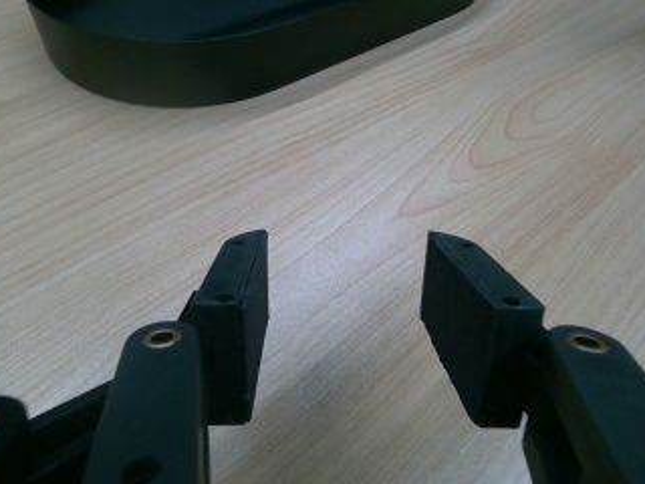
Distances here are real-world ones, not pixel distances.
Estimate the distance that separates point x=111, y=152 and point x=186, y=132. About 3 cm
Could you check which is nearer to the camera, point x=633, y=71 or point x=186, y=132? Point x=186, y=132
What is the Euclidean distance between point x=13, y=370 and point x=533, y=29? About 31 cm
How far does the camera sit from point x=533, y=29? About 27 cm
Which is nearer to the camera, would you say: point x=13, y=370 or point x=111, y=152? Point x=13, y=370
